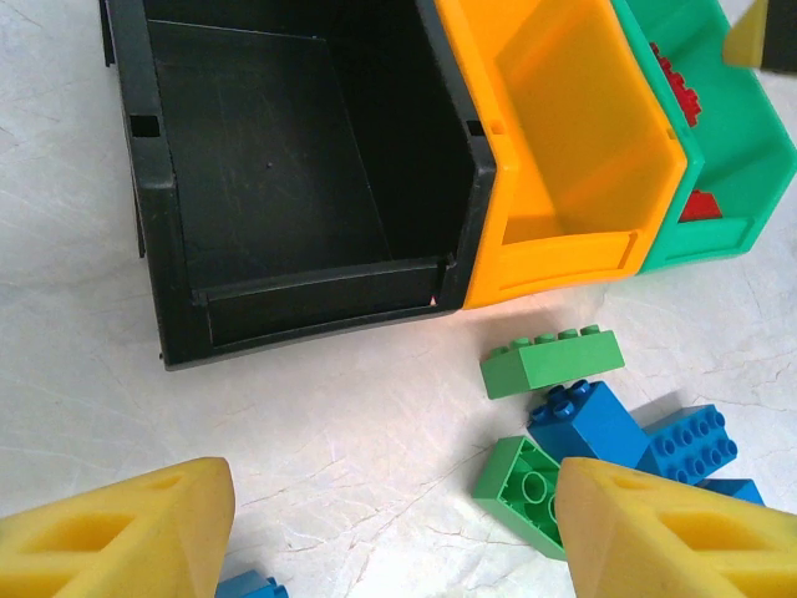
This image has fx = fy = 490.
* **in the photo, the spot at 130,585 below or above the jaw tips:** Below.
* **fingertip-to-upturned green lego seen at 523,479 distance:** 0.135 m.
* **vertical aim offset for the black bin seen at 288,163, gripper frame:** Up: 0.029 m.
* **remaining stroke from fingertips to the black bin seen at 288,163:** 0.170 m.
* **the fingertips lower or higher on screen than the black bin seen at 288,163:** Lower.
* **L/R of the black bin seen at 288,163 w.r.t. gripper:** Left.
